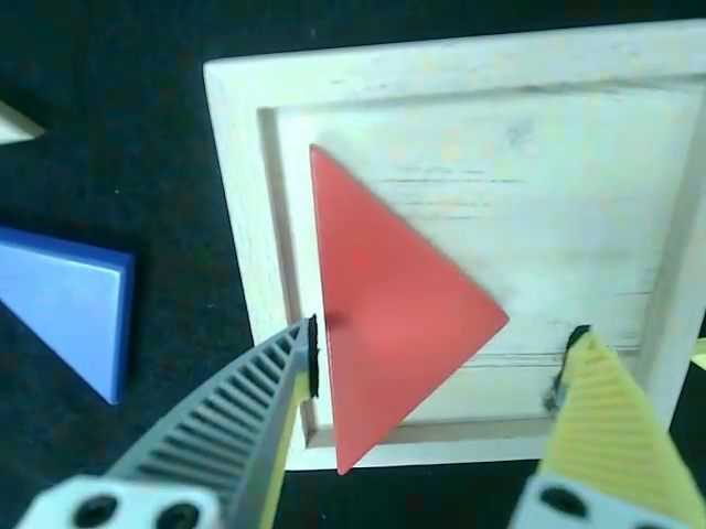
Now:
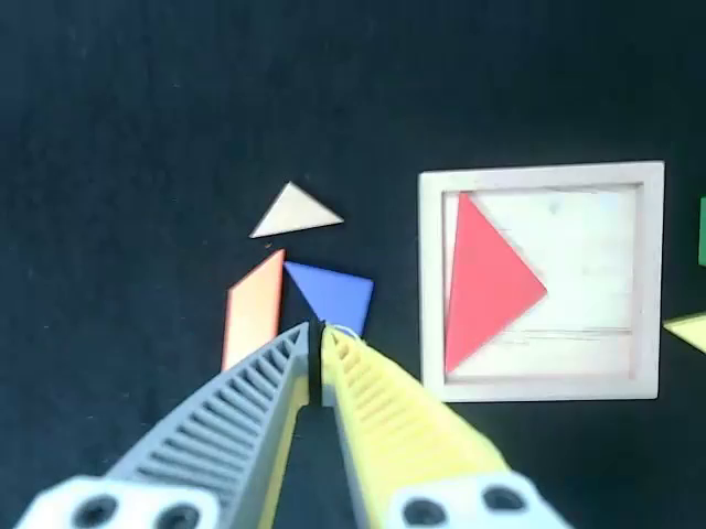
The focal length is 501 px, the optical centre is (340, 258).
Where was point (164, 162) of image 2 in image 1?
out of view
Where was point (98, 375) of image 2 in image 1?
out of view
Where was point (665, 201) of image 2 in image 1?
out of view
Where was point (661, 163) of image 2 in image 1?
out of view
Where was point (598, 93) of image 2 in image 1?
out of view
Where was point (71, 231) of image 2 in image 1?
out of view
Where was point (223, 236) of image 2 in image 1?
out of view
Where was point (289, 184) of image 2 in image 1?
out of view
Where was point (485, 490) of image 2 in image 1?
on the gripper
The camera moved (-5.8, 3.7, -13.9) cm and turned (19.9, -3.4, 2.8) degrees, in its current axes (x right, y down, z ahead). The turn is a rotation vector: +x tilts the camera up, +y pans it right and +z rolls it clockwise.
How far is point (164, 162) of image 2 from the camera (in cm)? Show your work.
Same point in image 1: out of view, so can't triangulate
Depth: about 26.3 cm
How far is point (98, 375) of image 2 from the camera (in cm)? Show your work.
Same point in image 1: out of view, so can't triangulate
Depth: about 27.9 cm
